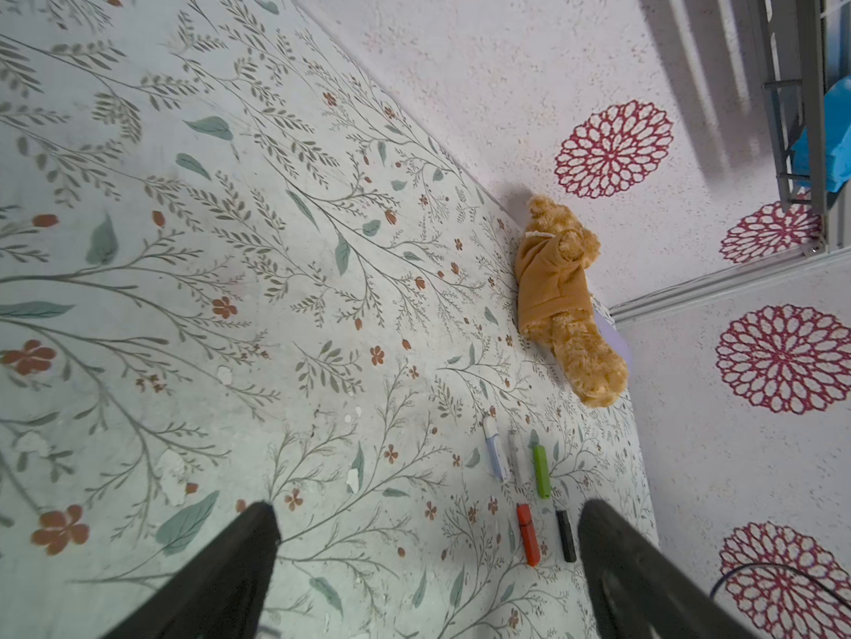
The alignment correction needed for the red drive at pixel column 527, row 531 in the gripper's own frame is 10.3 centimeters to the right and 29.7 centimeters down.
Looking down the gripper's axis, the fingertips are behind the red drive at pixel column 527, row 531 by 19.5 centimeters.
